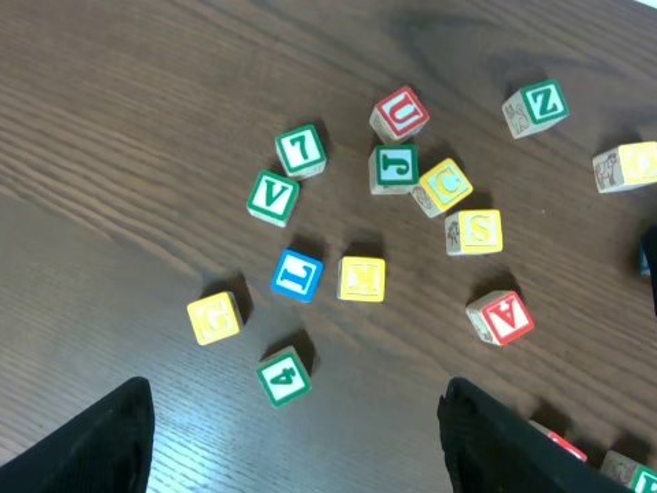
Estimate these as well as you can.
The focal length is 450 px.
With the gripper as reference, the pale-yellow-topped cube at x=215, y=317 sits to the left.
In the pointing direction, the distance still to close between the jaws and the pale yellow cube at x=474, y=230 is 0.22 meters.
Along where the gripper points, the separation between its tips and the pale-yellow-topped cube at x=215, y=317 is 0.19 meters.
The horizontal offset in the image from the tool tip to the pale yellow cube at x=474, y=230 is 0.13 meters to the right.
